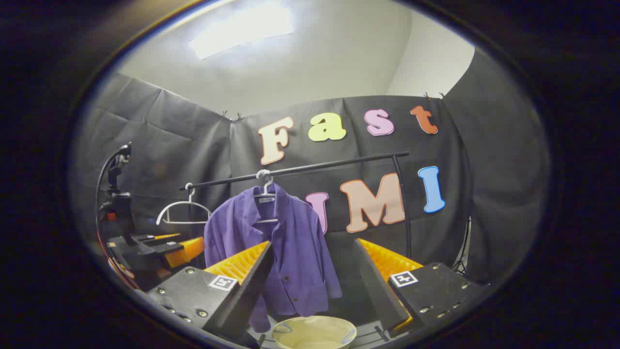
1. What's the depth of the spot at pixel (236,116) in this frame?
I'd estimate 114.6 centimeters.
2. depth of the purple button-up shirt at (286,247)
About 47.1 centimeters from the camera.
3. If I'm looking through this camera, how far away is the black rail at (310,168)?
The black rail at (310,168) sits about 51.2 centimeters away.
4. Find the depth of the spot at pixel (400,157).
79.3 centimeters.
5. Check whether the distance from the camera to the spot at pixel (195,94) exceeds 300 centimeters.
nope
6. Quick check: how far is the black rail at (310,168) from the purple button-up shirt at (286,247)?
approx 31.5 centimeters
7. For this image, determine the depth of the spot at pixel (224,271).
Roughly 7.9 centimeters from the viewpoint.
